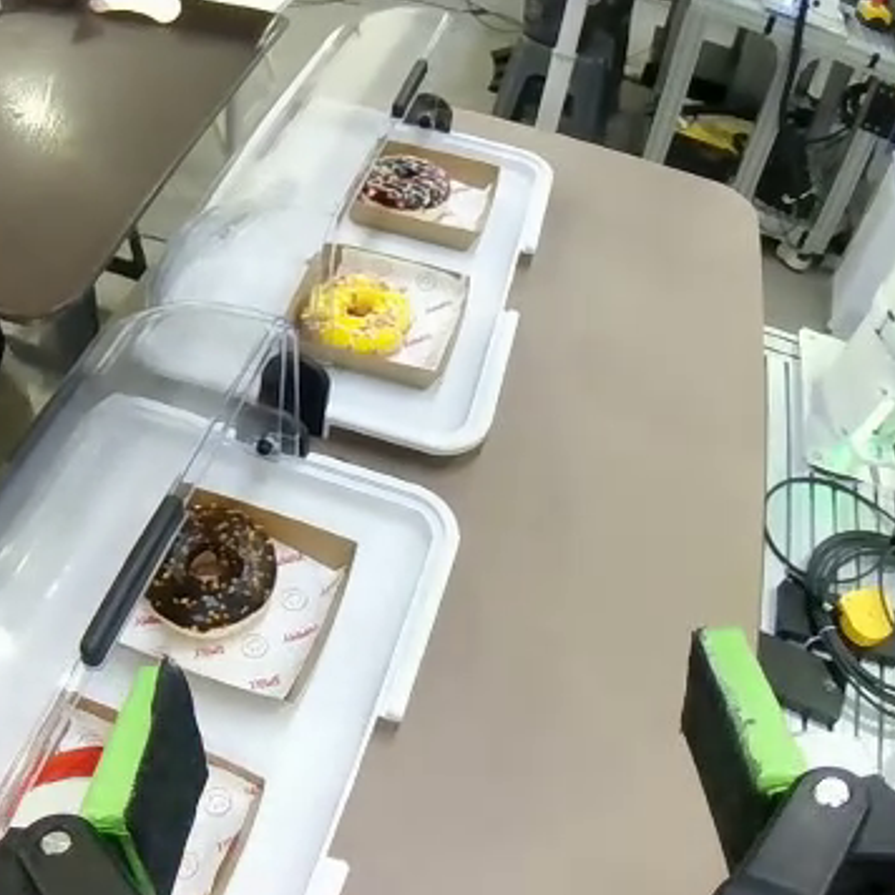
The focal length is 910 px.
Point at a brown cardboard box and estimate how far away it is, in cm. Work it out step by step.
Position in the image: (418, 363)
Endpoints: (297, 292), (457, 335)
Size in pixels = √((457 - 297)² + (335 - 292)²) = 166 px
Physical size ≈ 14.7 cm
Depth = focal length · physical size / size in pixels = 910 · 14.7 / 166 = 80.6 cm
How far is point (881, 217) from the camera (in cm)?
205.8
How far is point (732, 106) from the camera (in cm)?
276.3
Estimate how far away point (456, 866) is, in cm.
50.1
